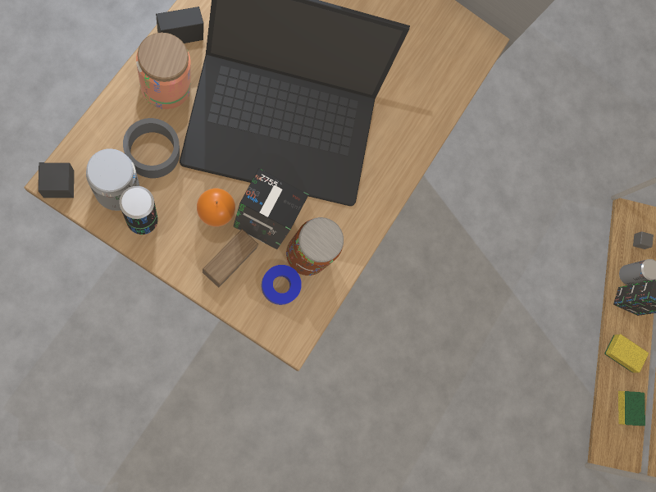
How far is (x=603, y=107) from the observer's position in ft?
7.728

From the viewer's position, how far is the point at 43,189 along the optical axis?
1.160m

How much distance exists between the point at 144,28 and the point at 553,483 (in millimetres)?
1819

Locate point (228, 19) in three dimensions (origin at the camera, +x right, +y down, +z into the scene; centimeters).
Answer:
(-17.0, -38.6, 120.2)

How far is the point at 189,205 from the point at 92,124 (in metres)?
0.222

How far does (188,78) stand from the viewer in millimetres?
1202

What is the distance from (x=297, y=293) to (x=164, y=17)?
0.537 m

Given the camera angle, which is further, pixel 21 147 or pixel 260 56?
pixel 21 147

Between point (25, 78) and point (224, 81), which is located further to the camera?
point (25, 78)

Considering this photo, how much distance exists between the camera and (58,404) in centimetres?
187.2

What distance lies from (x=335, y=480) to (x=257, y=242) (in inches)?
38.71

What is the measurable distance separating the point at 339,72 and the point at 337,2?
18.3 centimetres

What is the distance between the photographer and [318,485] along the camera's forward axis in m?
1.961

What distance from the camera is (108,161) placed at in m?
1.114

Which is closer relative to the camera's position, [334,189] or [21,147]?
[334,189]

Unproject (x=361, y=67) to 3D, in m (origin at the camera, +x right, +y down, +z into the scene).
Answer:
(0.060, -0.320, 1.266)

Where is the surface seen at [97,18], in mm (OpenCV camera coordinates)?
(-681, -672, 2082)

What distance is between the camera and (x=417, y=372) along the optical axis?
2.072 metres

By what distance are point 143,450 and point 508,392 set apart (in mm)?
1065

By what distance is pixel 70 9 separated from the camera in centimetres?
207.1

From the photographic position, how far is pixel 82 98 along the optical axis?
2.031 metres
